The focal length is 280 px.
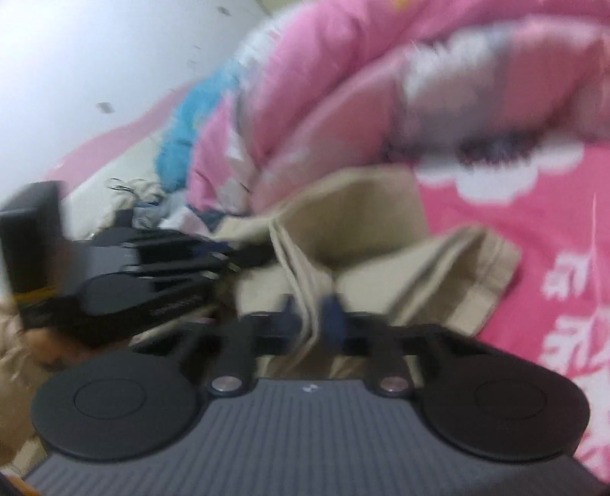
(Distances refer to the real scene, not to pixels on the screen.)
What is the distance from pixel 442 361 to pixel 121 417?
7.7 cm

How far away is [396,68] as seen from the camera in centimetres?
28.3

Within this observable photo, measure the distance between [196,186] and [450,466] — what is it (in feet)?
1.95

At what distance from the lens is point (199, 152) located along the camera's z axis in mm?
498

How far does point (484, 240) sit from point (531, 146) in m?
0.21

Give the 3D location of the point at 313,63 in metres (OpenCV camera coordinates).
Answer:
(0.003, -0.234, 0.311)

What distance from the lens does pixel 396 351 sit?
0.240ft

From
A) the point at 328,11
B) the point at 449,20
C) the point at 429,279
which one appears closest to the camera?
the point at 429,279

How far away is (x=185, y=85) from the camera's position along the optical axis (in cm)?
142.4

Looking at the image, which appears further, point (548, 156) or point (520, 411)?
point (548, 156)

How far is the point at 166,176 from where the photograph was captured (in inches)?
28.92

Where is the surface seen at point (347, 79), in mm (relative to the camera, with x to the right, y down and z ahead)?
(46, -209, 313)

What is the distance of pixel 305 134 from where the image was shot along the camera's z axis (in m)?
0.37

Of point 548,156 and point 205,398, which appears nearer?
point 205,398

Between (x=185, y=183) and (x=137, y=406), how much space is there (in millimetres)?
763

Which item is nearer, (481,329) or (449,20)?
(481,329)

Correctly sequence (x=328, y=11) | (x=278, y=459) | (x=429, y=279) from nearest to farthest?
1. (x=278, y=459)
2. (x=429, y=279)
3. (x=328, y=11)

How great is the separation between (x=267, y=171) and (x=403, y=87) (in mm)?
243

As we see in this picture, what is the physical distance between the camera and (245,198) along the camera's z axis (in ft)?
1.57

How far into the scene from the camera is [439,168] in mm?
339

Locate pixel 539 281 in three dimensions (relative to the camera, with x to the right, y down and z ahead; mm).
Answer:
(167, 26, 158)

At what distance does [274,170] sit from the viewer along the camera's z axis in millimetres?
425

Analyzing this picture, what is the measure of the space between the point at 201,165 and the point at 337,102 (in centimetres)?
29.7
